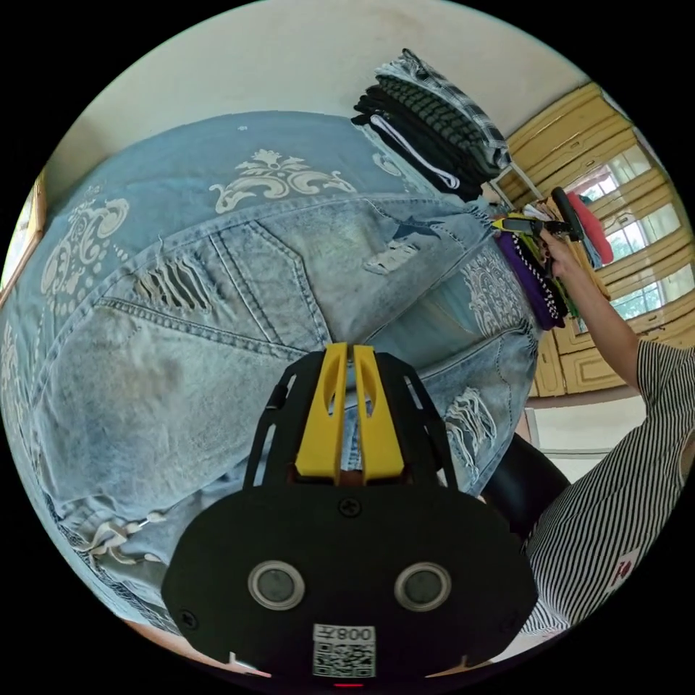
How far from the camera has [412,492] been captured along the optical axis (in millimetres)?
50

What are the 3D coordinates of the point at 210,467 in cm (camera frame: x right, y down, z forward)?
(-13.2, 10.7, 14.6)

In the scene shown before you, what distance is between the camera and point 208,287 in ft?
0.64

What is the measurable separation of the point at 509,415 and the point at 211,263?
57.9 centimetres

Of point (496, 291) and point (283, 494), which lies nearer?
point (283, 494)

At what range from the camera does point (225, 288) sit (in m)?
0.20

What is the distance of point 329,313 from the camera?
0.25 m

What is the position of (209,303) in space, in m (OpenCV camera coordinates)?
(-0.157, -0.056, 0.190)

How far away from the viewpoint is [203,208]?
20.7 centimetres

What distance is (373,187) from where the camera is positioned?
1.179 feet

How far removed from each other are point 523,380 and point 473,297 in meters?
0.24

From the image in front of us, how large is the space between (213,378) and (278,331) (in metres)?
0.08

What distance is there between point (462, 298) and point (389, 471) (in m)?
0.41

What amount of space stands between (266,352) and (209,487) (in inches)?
5.81

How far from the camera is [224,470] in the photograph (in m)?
0.15

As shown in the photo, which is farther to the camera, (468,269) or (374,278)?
(468,269)

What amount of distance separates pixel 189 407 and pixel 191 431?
0.02 metres

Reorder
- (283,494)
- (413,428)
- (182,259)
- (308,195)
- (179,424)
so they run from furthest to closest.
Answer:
1. (308,195)
2. (182,259)
3. (179,424)
4. (413,428)
5. (283,494)

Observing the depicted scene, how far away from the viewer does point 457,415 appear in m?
0.29

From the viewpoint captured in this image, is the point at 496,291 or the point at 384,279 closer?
the point at 384,279

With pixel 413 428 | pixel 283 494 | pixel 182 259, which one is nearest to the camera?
pixel 283 494

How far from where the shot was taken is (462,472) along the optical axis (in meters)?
0.27

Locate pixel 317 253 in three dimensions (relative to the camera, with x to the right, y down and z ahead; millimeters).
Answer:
(-47, -143, 266)
